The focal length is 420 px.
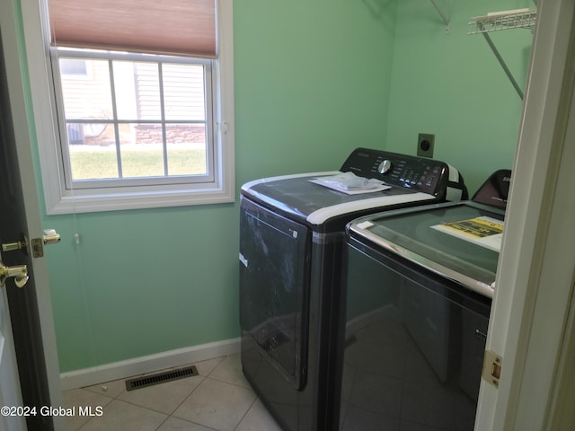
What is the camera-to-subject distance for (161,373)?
2322mm

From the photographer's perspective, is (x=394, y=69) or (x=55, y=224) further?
(x=394, y=69)

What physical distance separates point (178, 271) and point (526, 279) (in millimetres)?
1899

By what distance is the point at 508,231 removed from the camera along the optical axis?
2.13 feet

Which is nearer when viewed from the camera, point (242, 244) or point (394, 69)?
point (242, 244)

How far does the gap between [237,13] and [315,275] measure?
1341 mm

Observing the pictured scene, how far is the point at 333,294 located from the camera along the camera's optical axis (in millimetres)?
1523

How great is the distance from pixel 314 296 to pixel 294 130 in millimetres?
1084

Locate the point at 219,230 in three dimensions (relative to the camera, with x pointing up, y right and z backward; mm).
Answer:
(-80, -366, -2289)

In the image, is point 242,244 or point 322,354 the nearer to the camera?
point 322,354

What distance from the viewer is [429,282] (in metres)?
1.07

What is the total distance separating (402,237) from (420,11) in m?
1.51

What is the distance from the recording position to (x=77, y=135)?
1980 millimetres

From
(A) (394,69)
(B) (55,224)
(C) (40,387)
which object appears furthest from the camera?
(A) (394,69)

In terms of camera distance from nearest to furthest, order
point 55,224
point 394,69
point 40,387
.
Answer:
point 40,387, point 55,224, point 394,69

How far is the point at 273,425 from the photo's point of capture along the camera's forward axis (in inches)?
77.5

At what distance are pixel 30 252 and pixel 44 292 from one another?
0.14 metres

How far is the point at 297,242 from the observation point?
1562 mm

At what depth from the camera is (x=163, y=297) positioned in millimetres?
2268

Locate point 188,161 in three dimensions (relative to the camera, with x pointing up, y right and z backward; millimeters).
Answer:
(286, -523, -2232)

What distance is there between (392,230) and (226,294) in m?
1.35

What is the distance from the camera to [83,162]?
6.66 feet

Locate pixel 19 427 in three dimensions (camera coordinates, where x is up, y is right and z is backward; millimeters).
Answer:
(-584, -737, -1164)
